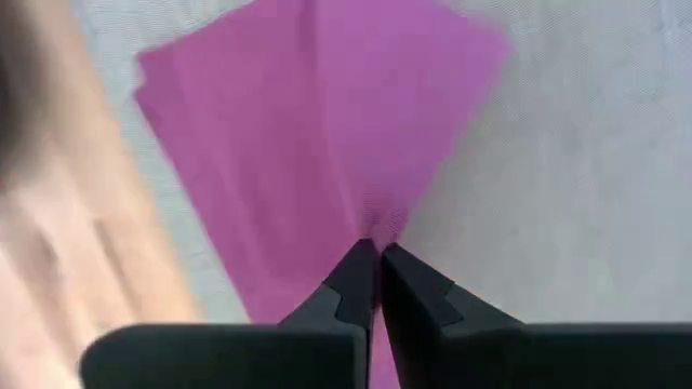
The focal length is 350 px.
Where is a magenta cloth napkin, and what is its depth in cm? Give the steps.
Position in the image: (310, 101)
Opposite edges: (190, 197), (500, 36)
Size in pixels = √((500 − 190)² + (197 − 36)²) = 349 px
Physical size ≈ 20.1 cm
Depth = focal length × physical size ÷ size in pixels = 350 × 20.1 ÷ 349 = 20.2 cm
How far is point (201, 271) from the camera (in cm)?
23.8
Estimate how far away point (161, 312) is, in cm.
25.2
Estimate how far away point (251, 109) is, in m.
0.20
